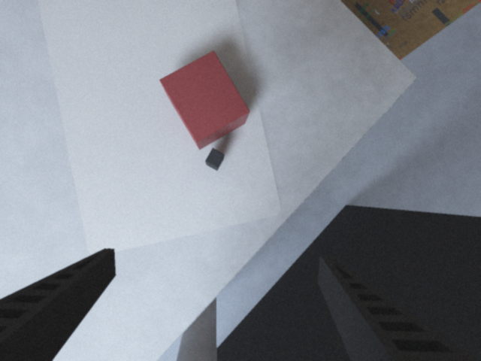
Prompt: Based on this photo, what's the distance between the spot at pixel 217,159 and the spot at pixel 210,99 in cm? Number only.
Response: 6.9

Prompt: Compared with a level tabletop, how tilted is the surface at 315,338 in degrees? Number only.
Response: 90

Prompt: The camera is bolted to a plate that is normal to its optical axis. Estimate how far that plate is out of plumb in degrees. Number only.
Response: 85

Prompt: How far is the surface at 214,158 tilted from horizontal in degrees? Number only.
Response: 0

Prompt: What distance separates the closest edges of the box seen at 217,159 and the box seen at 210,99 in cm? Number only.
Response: 1.3

